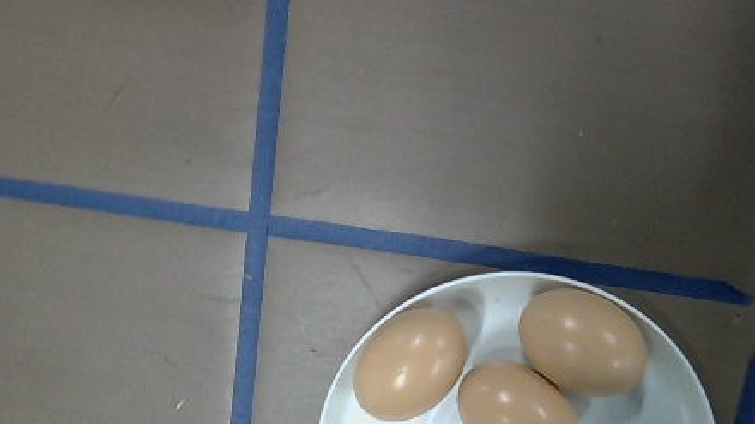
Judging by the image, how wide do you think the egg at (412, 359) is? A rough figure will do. 6 cm
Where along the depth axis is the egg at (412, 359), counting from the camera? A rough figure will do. 33 cm
